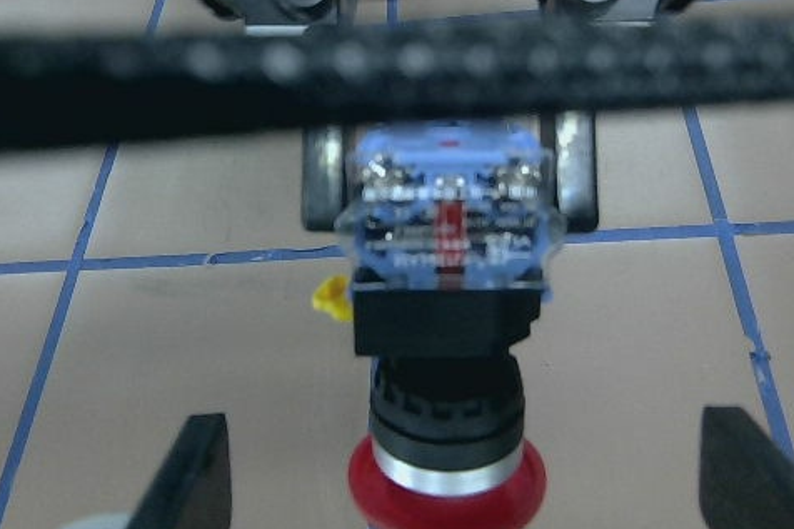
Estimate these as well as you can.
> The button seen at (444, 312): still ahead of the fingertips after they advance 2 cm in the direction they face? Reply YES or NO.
YES.
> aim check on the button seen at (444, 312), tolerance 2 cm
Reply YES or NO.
YES.
